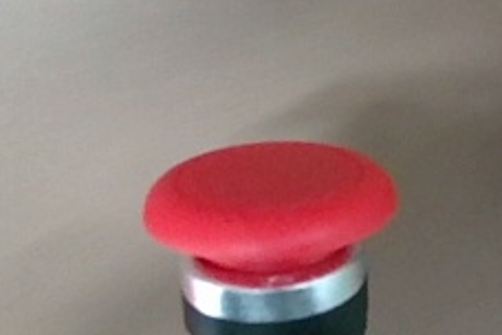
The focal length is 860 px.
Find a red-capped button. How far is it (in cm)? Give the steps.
Location: (269, 208)
Opposite edges: (144, 210), (395, 210)
Span in the image = 395 - 144 = 251 px
Physical span ≈ 4.0 cm
Distance = focal length × physical span / span in the image = 860 × 4.0 / 251 = 13.7 cm
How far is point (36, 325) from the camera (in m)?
0.22
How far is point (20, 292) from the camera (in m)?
0.22
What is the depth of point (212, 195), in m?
0.13
